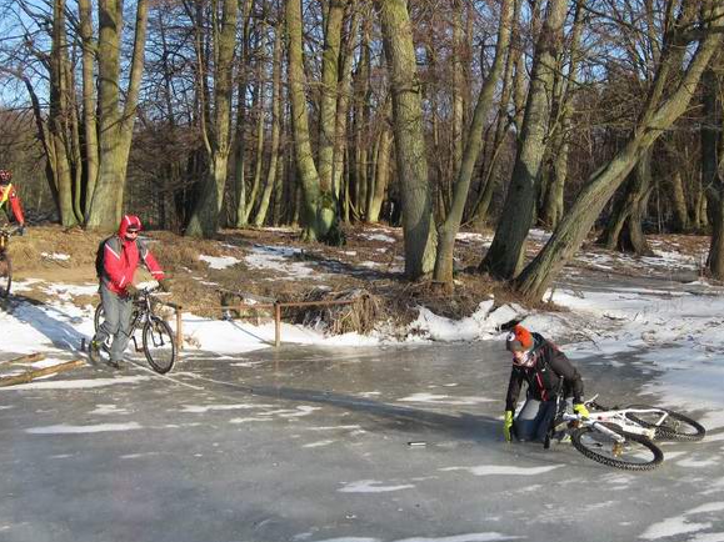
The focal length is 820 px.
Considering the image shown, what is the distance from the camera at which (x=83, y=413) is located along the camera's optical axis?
336 inches

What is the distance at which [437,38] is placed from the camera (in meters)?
17.3

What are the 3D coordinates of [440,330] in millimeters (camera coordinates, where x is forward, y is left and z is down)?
(14059, -1348, 1014)

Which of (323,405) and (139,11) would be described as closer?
(323,405)

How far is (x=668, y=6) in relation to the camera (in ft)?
48.8

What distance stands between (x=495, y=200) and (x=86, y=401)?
168ft

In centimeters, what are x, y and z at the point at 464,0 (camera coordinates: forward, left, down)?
(1537, -193, -510)

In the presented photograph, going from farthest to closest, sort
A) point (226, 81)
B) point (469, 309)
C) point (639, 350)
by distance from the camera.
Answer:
point (226, 81), point (469, 309), point (639, 350)

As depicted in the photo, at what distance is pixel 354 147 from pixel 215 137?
39.8 ft

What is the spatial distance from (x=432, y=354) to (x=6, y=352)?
6.11 metres

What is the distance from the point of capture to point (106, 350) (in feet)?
36.6

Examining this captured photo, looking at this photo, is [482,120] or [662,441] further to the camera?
[482,120]

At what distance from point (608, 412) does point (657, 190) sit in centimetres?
4139

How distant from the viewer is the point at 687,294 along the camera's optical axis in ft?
59.3

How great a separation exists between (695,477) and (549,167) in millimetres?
32073

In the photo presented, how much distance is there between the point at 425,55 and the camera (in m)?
21.3

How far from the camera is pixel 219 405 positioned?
9.06m

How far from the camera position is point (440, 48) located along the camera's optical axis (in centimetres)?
1749

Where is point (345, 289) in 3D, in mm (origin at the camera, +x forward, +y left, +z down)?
(14537, 285, 319)

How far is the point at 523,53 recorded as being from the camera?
16661mm

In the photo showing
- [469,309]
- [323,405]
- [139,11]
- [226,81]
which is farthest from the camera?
[226,81]

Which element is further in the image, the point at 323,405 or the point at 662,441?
the point at 323,405

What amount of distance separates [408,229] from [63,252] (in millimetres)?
6829
